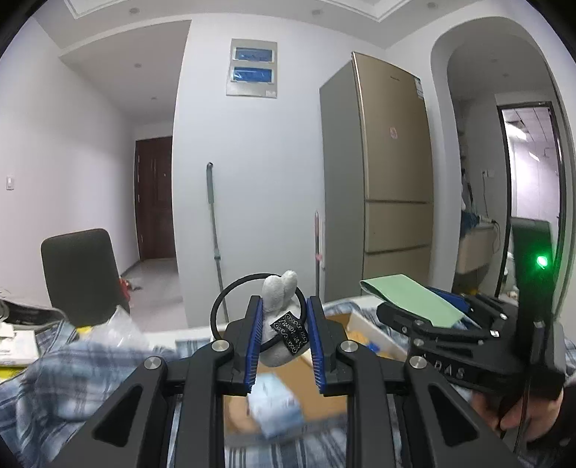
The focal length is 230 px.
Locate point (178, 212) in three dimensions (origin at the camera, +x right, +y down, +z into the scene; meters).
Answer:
(-0.637, -0.133, 1.223)

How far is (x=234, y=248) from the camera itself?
1348 millimetres

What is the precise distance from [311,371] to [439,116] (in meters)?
1.735

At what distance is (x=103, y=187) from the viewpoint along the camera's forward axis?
2.174 m

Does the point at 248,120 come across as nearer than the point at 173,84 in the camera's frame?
Yes

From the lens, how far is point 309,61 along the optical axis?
4.273 ft

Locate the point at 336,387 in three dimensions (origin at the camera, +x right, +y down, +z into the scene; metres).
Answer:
(0.016, 0.049, 0.060)

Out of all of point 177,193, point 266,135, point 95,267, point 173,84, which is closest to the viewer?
point 95,267

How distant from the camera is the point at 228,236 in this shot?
1.329 metres

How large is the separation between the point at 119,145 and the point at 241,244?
2882 millimetres

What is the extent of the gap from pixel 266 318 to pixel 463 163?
2919 mm

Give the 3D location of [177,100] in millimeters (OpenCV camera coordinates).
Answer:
(-678, -834, 1113)

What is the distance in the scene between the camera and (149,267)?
3.143 meters

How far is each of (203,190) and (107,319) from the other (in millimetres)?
876

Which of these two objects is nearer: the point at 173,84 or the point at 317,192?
the point at 317,192

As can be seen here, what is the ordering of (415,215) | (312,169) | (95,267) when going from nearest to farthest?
(95,267) → (415,215) → (312,169)

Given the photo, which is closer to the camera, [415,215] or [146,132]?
[415,215]

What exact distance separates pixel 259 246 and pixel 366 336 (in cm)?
111.1

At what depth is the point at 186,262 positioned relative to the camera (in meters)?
1.273

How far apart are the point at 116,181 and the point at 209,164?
2446 millimetres

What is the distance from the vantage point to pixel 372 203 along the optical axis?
40.24 inches

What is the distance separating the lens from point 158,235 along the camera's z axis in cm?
349.2

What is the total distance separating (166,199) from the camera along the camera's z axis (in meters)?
3.452
